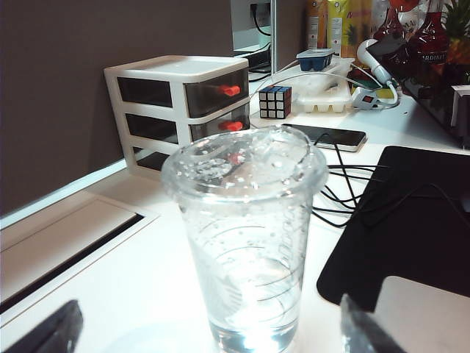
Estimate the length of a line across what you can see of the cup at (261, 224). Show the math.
Real span ≈ 14.4 cm
Edges: (231, 132), (295, 328)
Apparent span = √((295 - 231)² + (328 - 132)²) = 206 px
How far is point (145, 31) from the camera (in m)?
0.506
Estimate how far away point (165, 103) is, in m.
0.420
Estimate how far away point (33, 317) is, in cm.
28.1
